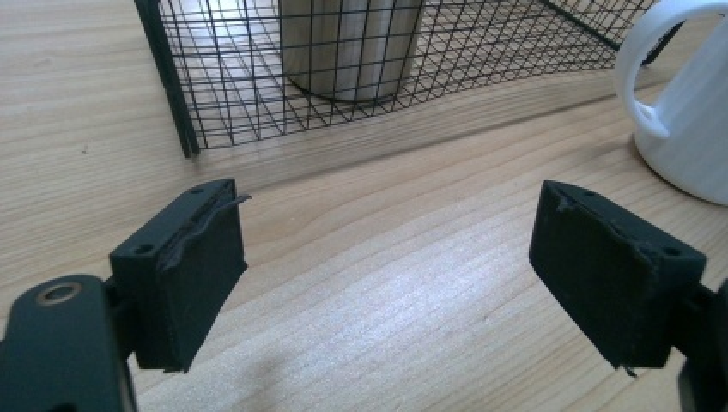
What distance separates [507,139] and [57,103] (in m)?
0.260

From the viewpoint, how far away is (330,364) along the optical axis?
13.4 centimetres

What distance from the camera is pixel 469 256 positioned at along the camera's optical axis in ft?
0.558

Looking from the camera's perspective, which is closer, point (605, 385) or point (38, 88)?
point (605, 385)

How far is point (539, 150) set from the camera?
22.6cm

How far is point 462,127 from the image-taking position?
0.231 meters

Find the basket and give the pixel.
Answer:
[224,78]

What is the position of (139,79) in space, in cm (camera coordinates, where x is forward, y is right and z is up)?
(22.7, -13.7, 7.8)

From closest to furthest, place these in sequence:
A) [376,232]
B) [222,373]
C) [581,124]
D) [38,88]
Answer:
[222,373], [376,232], [38,88], [581,124]

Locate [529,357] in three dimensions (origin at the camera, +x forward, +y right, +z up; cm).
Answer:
(14.3, 6.4, -5.9)

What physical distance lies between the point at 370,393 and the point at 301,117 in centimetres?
15.3

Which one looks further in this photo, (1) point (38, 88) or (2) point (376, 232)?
(1) point (38, 88)

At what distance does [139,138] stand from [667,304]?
0.222 m

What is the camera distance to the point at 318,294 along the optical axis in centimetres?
15.1

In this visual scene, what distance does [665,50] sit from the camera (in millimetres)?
340

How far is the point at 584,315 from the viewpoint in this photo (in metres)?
0.085

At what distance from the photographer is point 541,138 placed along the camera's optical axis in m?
0.234

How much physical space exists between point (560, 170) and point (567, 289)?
146 mm
